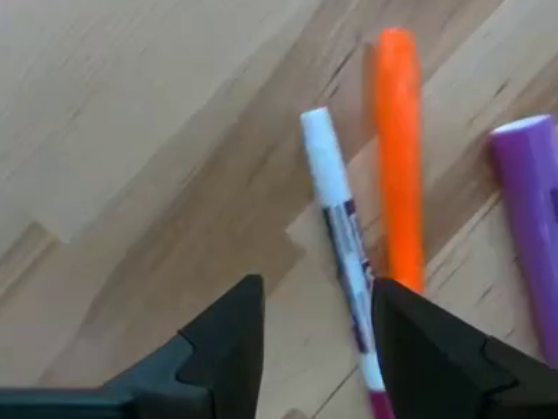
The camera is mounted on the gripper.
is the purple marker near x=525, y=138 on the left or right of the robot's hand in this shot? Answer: Right
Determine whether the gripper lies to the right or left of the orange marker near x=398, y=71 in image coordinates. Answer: Left
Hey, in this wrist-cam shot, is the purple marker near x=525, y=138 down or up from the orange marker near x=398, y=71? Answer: Down
